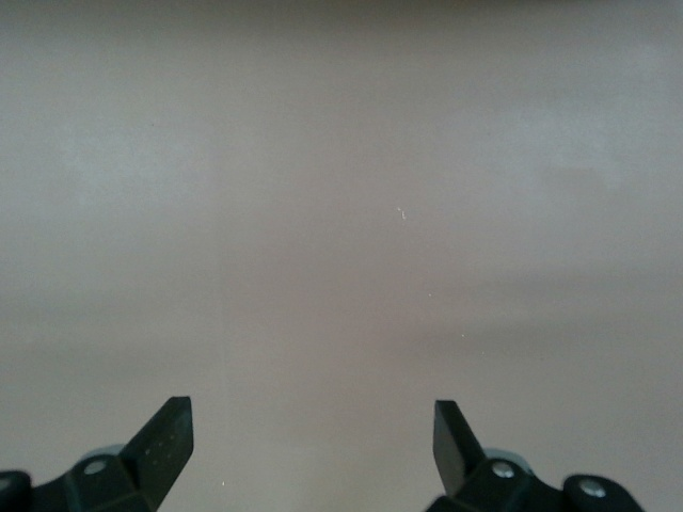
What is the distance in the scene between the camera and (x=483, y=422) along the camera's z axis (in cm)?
62.5

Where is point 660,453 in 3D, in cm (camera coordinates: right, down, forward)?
(49.2, 30.6, 63.8)

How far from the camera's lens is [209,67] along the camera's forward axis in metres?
0.55

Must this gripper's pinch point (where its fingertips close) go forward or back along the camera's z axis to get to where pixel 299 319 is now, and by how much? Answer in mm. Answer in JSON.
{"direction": "forward", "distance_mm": 434}

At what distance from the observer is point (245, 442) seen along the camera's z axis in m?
0.62

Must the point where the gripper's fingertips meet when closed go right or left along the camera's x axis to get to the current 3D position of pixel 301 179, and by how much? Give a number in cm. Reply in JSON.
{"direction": "left", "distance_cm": 4.8}

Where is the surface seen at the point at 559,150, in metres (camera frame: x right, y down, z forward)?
(0.303, -0.150, 0.577)

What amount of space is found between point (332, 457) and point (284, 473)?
78mm

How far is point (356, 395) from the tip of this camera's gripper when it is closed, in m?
0.47

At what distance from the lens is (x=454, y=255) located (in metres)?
0.59

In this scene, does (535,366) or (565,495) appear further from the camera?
(535,366)

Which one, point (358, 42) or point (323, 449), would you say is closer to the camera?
point (358, 42)

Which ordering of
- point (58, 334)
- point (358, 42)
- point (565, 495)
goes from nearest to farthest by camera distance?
point (565, 495), point (358, 42), point (58, 334)

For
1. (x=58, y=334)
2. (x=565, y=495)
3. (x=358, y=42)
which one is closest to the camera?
(x=565, y=495)

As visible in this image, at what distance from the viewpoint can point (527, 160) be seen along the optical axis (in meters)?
0.58

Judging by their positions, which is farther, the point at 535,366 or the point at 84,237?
the point at 535,366

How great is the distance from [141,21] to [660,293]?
82.6cm

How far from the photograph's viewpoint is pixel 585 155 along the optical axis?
579 millimetres

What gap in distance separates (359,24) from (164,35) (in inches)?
10.19

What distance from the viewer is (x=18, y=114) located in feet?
1.81

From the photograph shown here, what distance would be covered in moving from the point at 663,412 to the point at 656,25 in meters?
0.56

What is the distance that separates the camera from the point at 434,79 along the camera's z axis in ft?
1.84

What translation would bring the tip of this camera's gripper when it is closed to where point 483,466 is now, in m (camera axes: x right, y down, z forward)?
(0.047, -0.005, -0.057)

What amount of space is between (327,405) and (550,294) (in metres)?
0.37

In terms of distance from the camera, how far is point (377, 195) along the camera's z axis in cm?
57.8

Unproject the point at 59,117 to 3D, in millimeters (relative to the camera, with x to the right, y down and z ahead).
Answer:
(-386, -189, 553)

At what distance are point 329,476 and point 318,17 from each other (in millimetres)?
662
